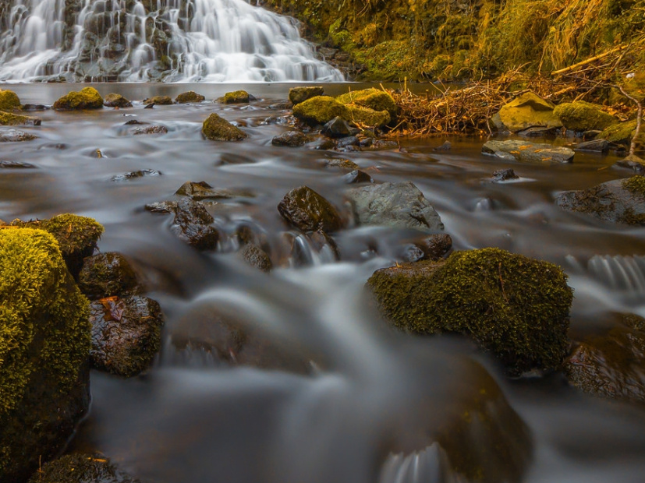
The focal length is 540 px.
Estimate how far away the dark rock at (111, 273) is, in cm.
293.6
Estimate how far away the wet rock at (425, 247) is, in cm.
373.4
